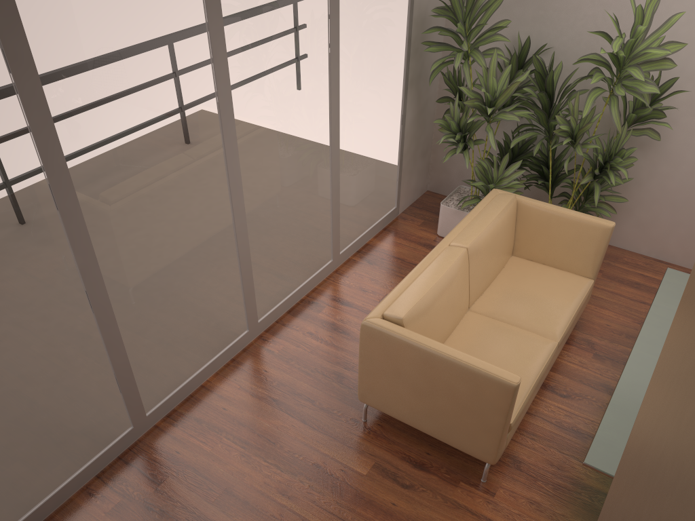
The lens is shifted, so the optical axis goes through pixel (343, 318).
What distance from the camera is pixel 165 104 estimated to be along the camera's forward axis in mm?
2822

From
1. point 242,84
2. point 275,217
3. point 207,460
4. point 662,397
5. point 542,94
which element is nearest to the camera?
point 662,397

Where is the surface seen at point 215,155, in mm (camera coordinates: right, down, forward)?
(-686, -881, 3224)

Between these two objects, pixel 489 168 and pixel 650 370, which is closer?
pixel 650 370

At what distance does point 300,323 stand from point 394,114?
6.08 feet

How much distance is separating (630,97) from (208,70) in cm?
321

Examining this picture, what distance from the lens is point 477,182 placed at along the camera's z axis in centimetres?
467

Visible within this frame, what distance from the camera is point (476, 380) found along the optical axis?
2917 mm

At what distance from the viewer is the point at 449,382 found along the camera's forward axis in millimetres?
3033

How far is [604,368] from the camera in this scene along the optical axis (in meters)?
4.02

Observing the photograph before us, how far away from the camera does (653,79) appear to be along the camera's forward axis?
414 centimetres

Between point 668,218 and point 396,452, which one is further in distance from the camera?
point 668,218

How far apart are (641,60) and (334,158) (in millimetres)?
2034

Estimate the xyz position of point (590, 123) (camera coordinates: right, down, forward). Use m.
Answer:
(1.61, -1.27, 3.91)

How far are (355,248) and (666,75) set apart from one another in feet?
8.49

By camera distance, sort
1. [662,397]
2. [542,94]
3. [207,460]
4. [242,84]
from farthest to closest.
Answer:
[542,94]
[207,460]
[242,84]
[662,397]

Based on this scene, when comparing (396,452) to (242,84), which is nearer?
(242,84)

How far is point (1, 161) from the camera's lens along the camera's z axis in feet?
7.44

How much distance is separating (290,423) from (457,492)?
1060mm

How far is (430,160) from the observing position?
571cm

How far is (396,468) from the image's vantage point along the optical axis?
11.1 ft

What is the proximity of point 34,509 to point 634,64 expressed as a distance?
13.8 feet

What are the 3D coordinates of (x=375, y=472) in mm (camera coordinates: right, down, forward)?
(183, 867, 3374)
